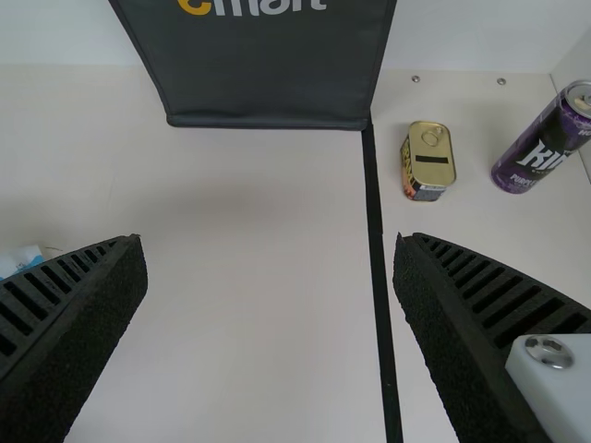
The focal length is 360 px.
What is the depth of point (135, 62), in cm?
59.4
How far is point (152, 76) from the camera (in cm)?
46.7
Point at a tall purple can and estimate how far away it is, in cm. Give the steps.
Position in the image: (560, 129)
Edge pixels: (532, 123), (568, 155)
Size in the image = √((568 - 532)² + (155 - 123)²) = 48 px
Actual size ≈ 5.3 cm
Depth = focal length × actual size / size in the image = 360 × 5.3 / 48 = 39.8 cm
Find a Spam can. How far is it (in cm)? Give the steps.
Position in the image: (426, 151)
Edge pixels: (426, 121), (430, 200)
Size in the image = √((430 - 426)² + (200 - 121)²) = 79 px
Actual size ≈ 10.9 cm
Depth = focal length × actual size / size in the image = 360 × 10.9 / 79 = 49.7 cm
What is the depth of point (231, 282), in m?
0.444
